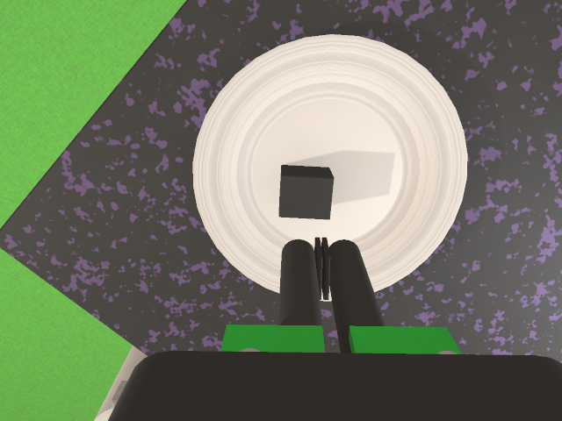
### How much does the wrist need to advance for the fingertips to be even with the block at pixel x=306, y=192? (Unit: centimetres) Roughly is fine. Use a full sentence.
Along the gripper's pointing direction, the block at pixel x=306, y=192 lies ahead of the fingertips by 22 cm.

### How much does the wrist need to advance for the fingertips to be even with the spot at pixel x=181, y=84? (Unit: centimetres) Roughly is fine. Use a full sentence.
Along the gripper's pointing direction, the spot at pixel x=181, y=84 lies ahead of the fingertips by 26 cm.

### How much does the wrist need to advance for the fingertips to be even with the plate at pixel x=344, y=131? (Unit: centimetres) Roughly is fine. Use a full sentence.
Along the gripper's pointing direction, the plate at pixel x=344, y=131 lies ahead of the fingertips by 26 cm.

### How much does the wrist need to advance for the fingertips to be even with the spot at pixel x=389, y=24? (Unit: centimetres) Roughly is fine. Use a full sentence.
Along the gripper's pointing direction, the spot at pixel x=389, y=24 lies ahead of the fingertips by 27 cm.

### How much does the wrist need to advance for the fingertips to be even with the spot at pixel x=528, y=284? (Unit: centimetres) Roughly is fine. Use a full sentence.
Along the gripper's pointing direction, the spot at pixel x=528, y=284 lies ahead of the fingertips by 27 cm.

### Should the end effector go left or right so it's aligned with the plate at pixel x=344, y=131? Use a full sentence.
For alignment with the plate at pixel x=344, y=131, the direction of travel is right.

